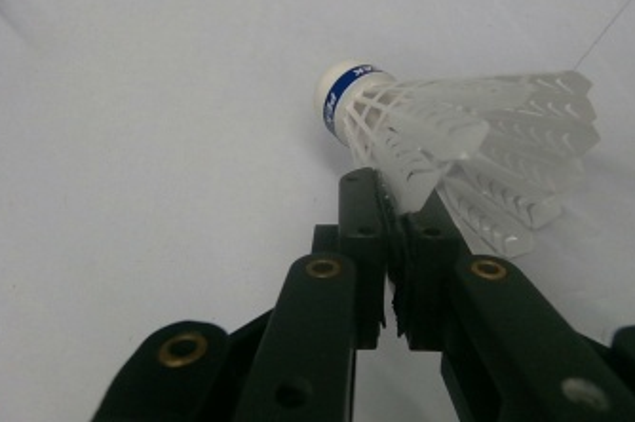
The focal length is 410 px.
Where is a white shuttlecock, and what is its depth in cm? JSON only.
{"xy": [510, 158], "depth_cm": 10.8}
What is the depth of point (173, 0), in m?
0.20
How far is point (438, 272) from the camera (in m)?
0.08
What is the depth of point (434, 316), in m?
0.08
